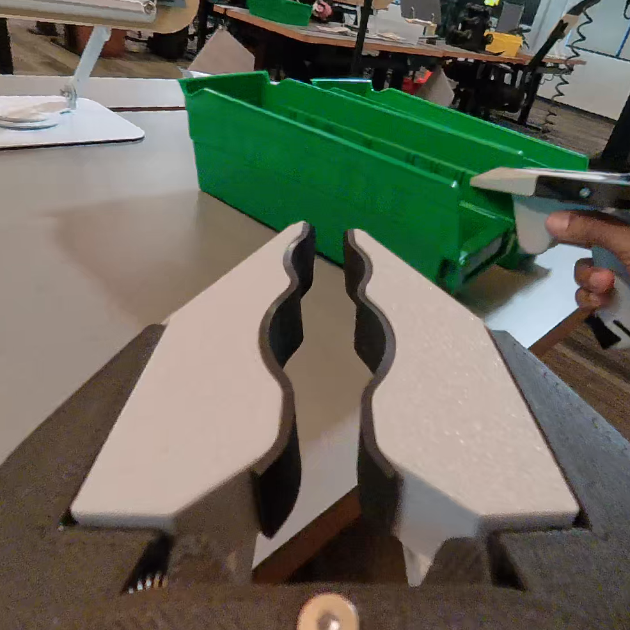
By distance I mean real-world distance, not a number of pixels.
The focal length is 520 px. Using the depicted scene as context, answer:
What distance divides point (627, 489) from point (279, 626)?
47mm

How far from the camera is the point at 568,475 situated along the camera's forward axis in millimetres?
70

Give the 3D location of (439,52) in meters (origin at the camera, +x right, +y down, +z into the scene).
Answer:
(0.781, -1.632, 3.016)

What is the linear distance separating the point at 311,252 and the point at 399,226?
0.233 meters

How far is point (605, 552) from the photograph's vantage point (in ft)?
0.201

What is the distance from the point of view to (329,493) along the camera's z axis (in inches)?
9.57

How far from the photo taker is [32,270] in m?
0.343

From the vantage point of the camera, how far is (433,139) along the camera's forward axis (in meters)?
0.480

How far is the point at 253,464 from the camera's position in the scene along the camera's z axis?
72 mm

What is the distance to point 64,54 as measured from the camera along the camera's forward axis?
4.016 meters

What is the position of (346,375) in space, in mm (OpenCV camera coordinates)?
(21, 34, 313)

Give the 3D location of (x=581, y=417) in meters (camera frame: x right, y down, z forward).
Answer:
(0.040, 0.015, 0.077)

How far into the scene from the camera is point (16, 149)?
50.4 centimetres

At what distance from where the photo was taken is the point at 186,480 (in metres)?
0.071
